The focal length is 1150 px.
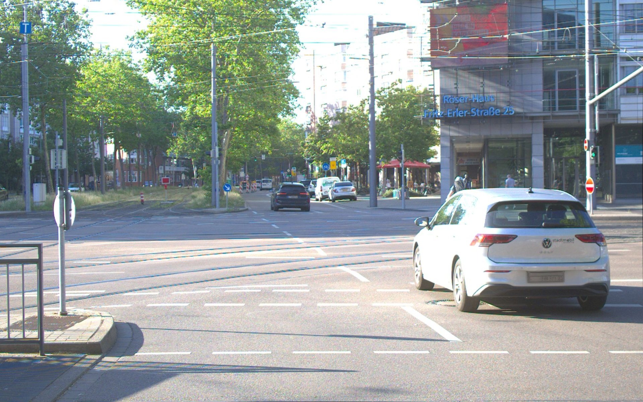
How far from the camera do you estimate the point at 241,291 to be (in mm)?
16085

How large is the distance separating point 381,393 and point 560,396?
1284 millimetres

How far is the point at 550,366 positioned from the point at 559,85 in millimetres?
54739

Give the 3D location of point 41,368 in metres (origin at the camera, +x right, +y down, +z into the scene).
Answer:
(-2.26, 1.39, 9.34)

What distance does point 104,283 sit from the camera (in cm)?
1820

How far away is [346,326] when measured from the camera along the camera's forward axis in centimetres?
1223

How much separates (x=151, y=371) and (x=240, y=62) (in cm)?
5913

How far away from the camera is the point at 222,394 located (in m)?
8.26

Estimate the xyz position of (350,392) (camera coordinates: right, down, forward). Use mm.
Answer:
(225, 1429, 8429)

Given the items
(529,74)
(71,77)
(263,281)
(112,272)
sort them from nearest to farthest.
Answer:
(263,281) < (112,272) < (529,74) < (71,77)

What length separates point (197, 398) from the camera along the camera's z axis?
8.18m

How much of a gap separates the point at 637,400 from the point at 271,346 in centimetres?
370

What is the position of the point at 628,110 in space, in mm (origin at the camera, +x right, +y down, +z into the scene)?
(16281, -4520, 60356)

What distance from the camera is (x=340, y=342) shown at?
36.2 feet

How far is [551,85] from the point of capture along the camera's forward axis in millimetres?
62463

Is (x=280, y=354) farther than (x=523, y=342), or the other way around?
(x=523, y=342)

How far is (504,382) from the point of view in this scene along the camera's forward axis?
8806 millimetres

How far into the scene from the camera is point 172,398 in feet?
26.7

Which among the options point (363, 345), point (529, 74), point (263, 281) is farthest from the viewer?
point (529, 74)

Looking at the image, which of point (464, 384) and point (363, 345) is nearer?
point (464, 384)

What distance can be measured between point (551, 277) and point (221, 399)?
5.40 metres

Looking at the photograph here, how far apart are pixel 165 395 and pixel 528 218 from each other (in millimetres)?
5685
